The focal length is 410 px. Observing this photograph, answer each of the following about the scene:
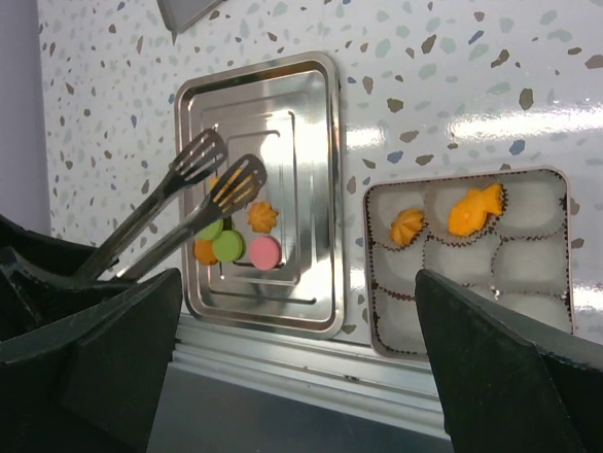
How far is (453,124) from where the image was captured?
41.7 cm

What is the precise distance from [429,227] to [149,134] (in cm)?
45.5

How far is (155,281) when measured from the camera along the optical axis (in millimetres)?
127

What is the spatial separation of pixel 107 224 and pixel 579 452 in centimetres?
74.0

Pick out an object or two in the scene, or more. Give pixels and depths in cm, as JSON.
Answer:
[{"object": "tin", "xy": [525, 265], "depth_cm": 36.5}]

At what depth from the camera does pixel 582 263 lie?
14.57 inches

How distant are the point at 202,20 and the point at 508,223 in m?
0.479

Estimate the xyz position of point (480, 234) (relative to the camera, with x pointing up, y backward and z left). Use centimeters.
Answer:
(-0.7, -38.5, -17.1)

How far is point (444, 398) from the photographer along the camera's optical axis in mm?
120

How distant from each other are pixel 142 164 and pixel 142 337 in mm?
586

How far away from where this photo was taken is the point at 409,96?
1.432 ft

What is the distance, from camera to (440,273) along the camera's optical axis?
1.331ft

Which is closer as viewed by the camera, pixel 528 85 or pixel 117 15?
pixel 528 85

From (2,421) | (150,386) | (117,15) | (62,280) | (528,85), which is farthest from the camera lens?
(117,15)

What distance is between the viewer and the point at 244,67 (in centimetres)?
53.0

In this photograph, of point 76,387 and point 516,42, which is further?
point 516,42

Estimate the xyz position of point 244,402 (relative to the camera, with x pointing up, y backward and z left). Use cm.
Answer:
(-24.9, -57.1, 8.1)

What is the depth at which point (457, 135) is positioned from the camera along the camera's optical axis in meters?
0.415
